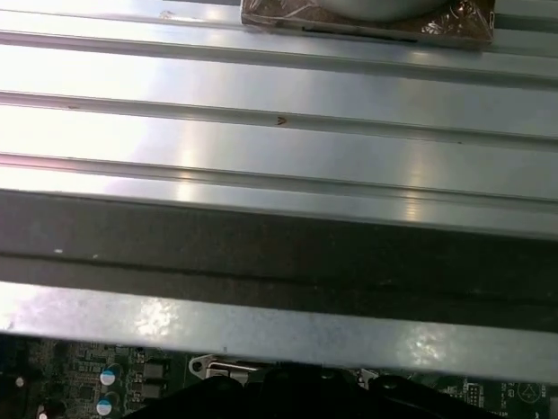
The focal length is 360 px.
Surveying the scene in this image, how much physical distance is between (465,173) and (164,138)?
0.632ft

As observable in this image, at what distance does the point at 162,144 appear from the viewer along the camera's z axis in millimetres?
226

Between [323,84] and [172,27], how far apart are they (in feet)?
0.346

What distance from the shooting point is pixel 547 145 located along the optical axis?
0.749 ft

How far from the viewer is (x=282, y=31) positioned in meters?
0.231

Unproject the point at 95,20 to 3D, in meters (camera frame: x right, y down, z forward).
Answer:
(-0.120, -0.124, 0.231)

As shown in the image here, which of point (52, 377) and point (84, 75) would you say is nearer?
point (52, 377)

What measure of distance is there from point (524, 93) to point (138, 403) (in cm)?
29.5

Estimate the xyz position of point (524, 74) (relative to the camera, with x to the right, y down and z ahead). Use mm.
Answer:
(158, -87, 229)

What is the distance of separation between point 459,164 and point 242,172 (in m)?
0.138

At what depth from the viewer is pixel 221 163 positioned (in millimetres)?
226

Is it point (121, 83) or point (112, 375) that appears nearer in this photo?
point (112, 375)

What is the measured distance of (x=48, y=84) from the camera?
8.93 inches

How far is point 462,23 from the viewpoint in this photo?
0.219 m

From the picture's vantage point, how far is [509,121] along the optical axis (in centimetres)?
22.7

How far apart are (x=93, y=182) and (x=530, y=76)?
287 millimetres

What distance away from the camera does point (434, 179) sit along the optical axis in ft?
0.742

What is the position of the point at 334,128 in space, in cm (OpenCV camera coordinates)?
(3.6, -5.2, 23.1)

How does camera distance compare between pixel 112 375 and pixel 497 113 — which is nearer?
pixel 112 375

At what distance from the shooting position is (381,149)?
0.228 meters

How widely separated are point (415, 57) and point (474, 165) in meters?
0.079
